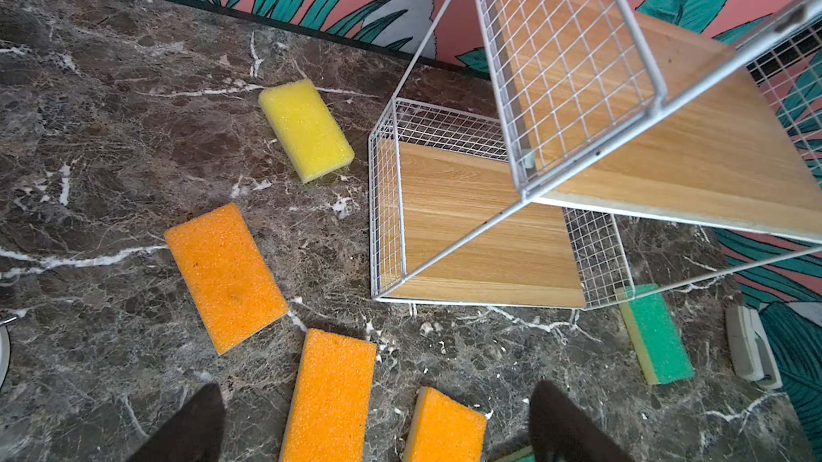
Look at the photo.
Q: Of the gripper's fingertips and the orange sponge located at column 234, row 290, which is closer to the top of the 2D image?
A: the orange sponge located at column 234, row 290
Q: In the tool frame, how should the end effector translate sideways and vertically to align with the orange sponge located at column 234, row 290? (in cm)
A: left by 12.9 cm and down by 13.7 cm
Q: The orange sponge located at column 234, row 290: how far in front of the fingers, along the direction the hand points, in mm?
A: 200 mm
